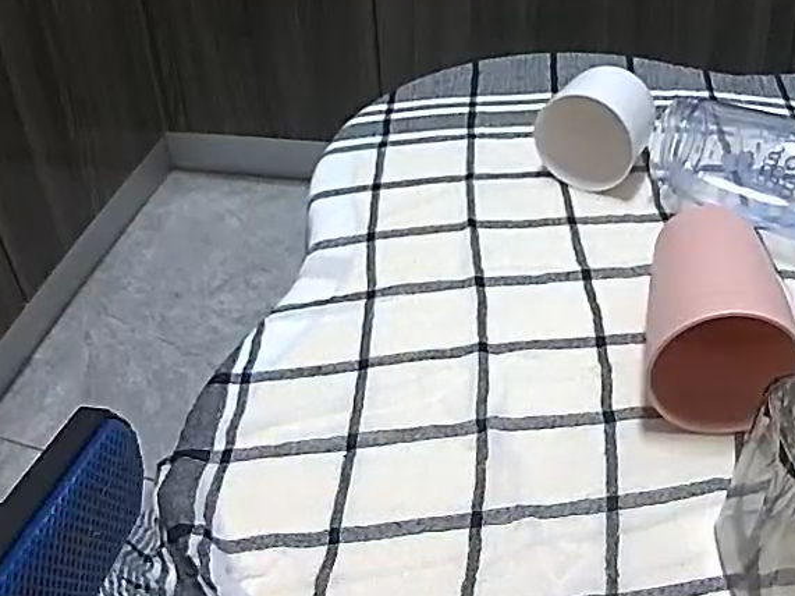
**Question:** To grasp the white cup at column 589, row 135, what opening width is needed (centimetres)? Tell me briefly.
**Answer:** I'd estimate 8.1 centimetres.

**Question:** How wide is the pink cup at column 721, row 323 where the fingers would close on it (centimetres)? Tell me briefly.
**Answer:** I'd estimate 6.6 centimetres.

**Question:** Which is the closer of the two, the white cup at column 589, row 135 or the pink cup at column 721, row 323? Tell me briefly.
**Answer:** The closer one is the pink cup.

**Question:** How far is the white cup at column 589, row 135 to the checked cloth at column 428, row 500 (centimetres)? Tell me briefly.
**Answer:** It comes to 26.3 centimetres.

